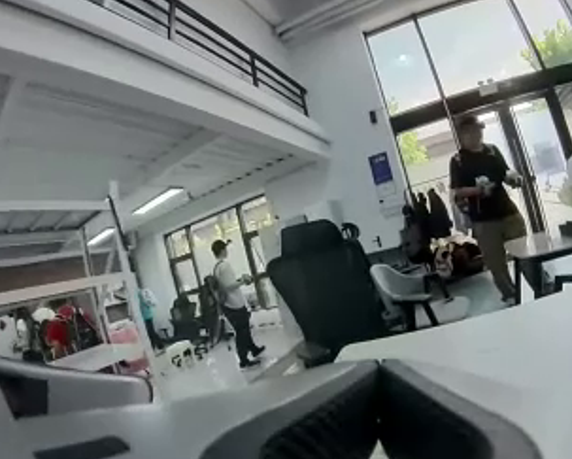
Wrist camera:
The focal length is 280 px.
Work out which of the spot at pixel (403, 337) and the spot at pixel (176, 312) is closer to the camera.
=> For the spot at pixel (403, 337) versus the spot at pixel (176, 312), closer to the camera is the spot at pixel (403, 337).
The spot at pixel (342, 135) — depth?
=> From the lens, the spot at pixel (342, 135) is about 4.36 metres away.
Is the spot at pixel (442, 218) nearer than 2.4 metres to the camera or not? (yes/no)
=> No.
